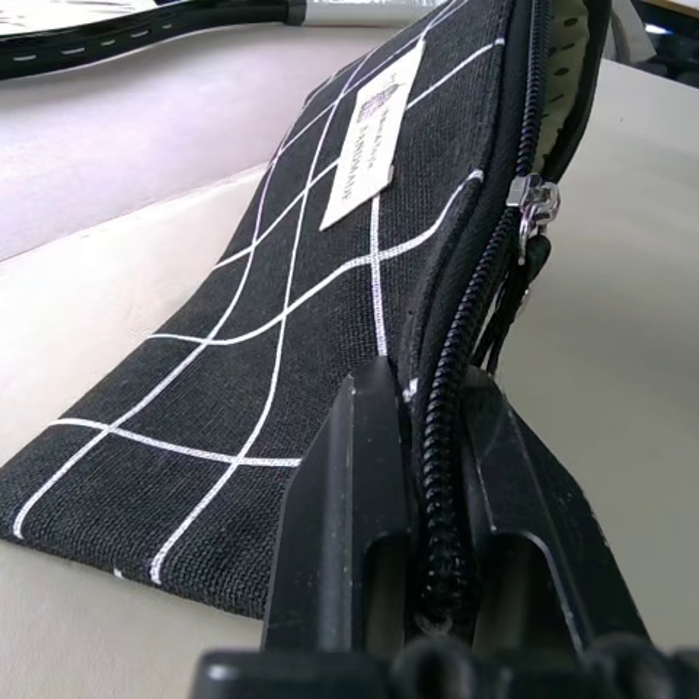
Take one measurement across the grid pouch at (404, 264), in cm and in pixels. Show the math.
Actual size ≈ 14.9 cm
Endpoints: (134, 580), (605, 30)
Size in the image = √((605 - 134)² + (580 - 30)²) = 724 px
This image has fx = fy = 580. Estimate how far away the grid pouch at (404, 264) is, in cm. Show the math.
Depth = focal length × actual size / size in the image = 580 × 14.9 / 724 = 11.9 cm
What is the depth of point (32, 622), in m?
0.104
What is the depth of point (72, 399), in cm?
14.0
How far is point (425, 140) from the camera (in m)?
0.127
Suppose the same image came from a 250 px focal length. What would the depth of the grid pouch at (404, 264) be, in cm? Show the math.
Depth = focal length × actual size / size in the image = 250 × 14.9 / 724 = 5.1 cm
